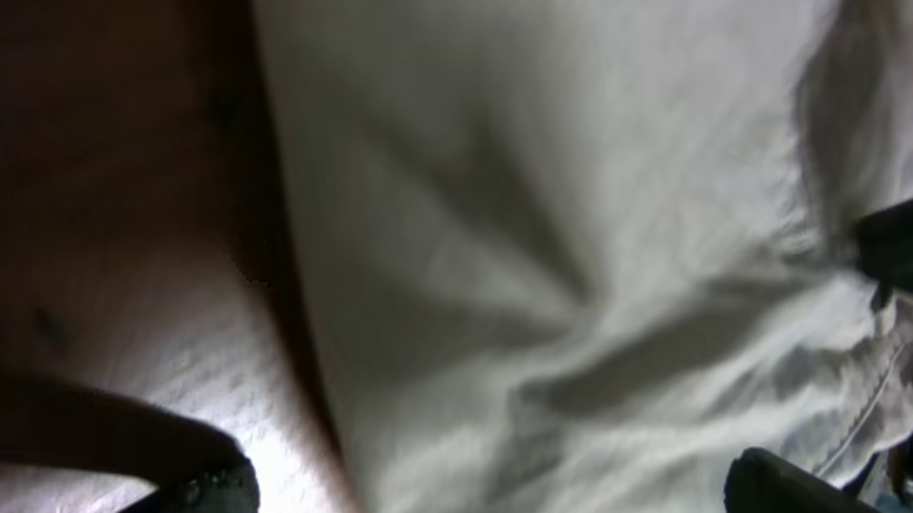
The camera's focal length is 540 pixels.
Prompt: alignment move for the white garment at (590, 161)? Answer in a sentence.
Response: The gripper is lined up with the white garment at (590, 161) once it moves 3 cm to the right and 4 cm up.

Prompt: how much further forward from the jaw tips to the white garment at (590, 161)
Answer in a sentence.
Response: The axial distance from the jaws to the white garment at (590, 161) is 7 cm.

